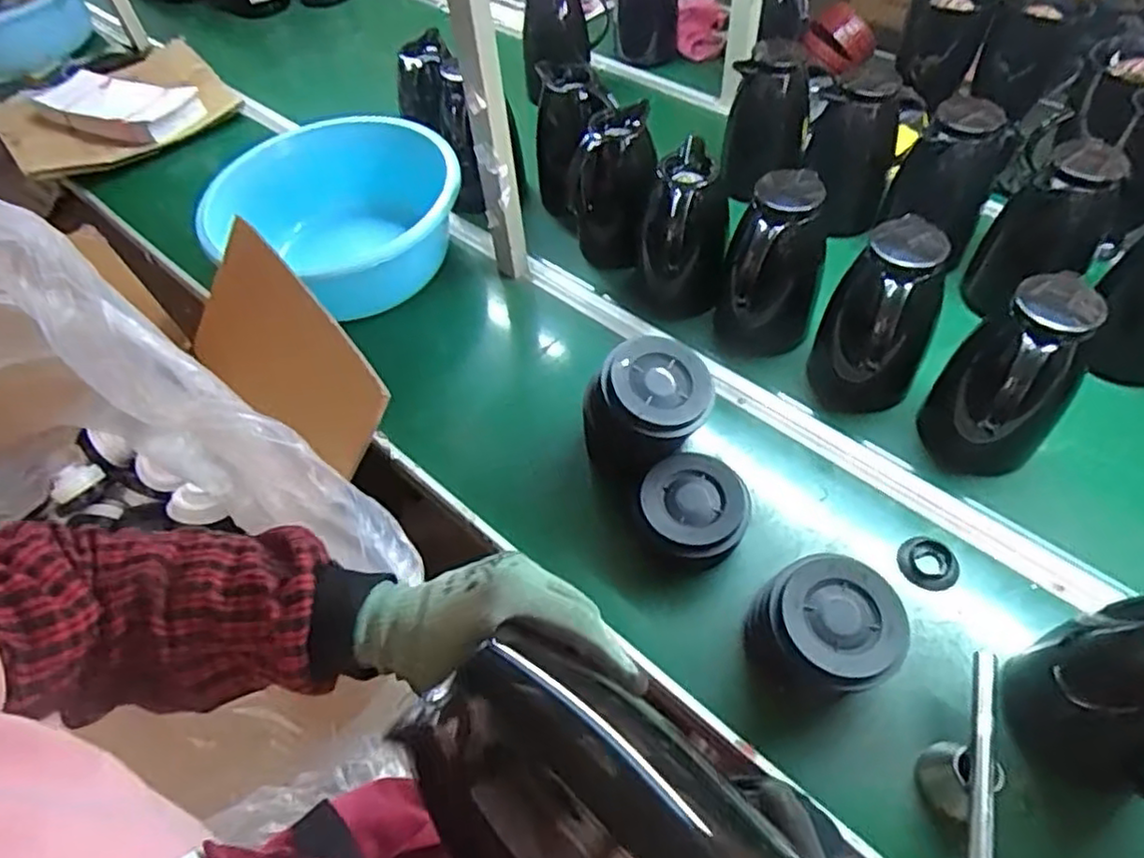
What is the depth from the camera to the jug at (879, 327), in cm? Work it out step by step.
Opposite edges: (921, 217), (839, 414)
True span across the view ≈ 26.6 cm
Apparent span = √((921 - 839)² + (414 - 217)²) = 213 px
Focal length ≈ 690 px
Distance = focal length × true span / apparent span = 690 × 26.6 / 213 = 86.2 cm
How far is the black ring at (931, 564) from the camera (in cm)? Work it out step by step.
Opposite edges: (897, 564), (959, 564)
True span across the view ≈ 7.0 cm
Apparent span = 959 - 897 = 62 px
Distance = focal length × true span / apparent span = 690 × 7.0 / 62 = 77.9 cm
